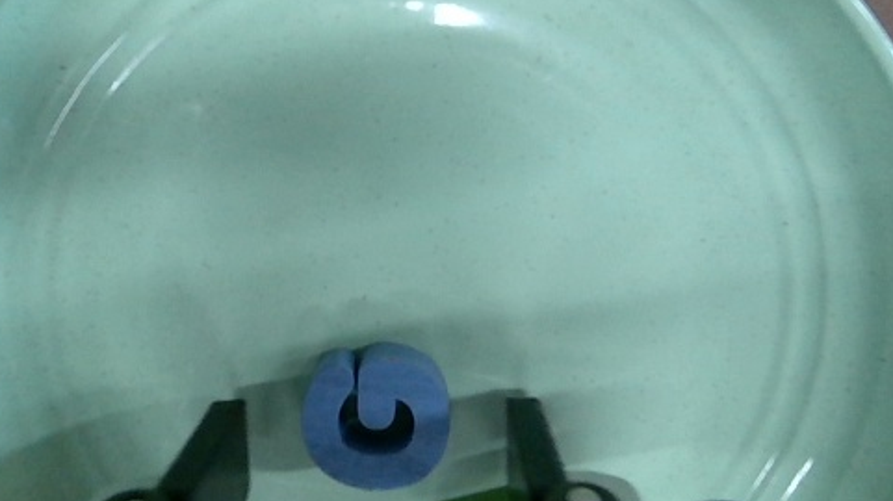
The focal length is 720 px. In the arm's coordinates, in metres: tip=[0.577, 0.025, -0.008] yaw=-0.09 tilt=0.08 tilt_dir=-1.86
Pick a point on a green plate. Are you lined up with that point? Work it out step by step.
Green plate: at (461, 75)
Going straight down, the gripper lands at: (374, 431)
Offset right in the image ≈ 0.020 m
Offset up in the image ≈ 0.081 m
Image right, in the arm's axes = (cos(yaw), sin(yaw)) = (cos(-0.09), sin(-0.09)) = (0.996, -0.090)
Image up, in the arm's axes = (-sin(yaw), cos(yaw)) = (0.090, 0.996)
Move = offset right · image right + offset up · image up = 0.020 · (0.996, -0.090) + 0.081 · (0.090, 0.996) = (0.027, 0.079) m
New position = tip + move = (0.577, 0.025) + (0.027, 0.079) = (0.604, 0.104) m
Distance to move = √(0.027² + 0.079²) = 0.083 m
Lined up (within 0.02 m)? 0.083 ≥ 0.02, so no
